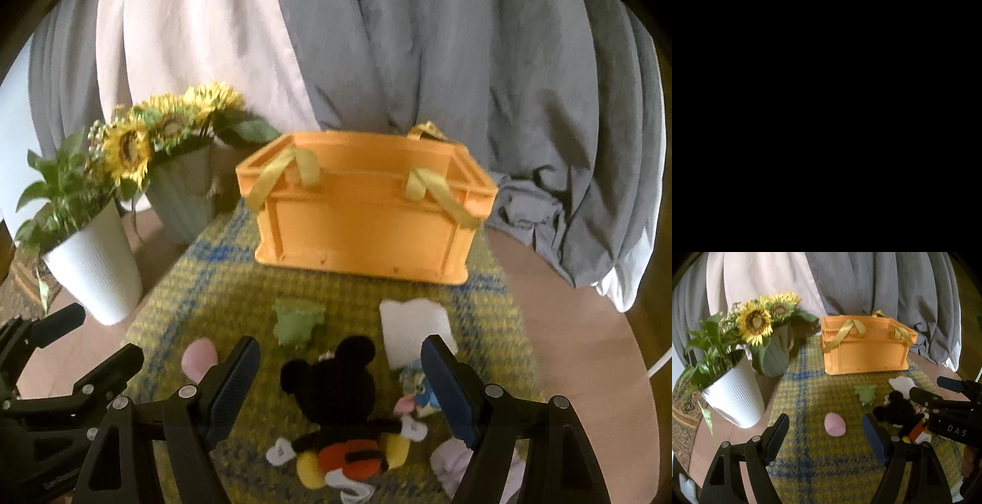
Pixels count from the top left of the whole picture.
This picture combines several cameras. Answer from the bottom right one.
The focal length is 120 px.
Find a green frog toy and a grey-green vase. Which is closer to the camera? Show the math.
Green frog toy: at (865, 392), depth ≈ 25.7 cm
Grey-green vase: at (774, 356), depth ≈ 32.8 cm
Depths: 25.7 < 32.8
Answer: green frog toy
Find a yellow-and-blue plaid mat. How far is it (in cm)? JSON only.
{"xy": [819, 461], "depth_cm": 17.9}
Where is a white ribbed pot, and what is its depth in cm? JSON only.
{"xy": [732, 395], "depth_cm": 16.6}
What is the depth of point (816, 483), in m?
0.15
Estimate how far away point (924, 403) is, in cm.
9.9
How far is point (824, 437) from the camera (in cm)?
21.5
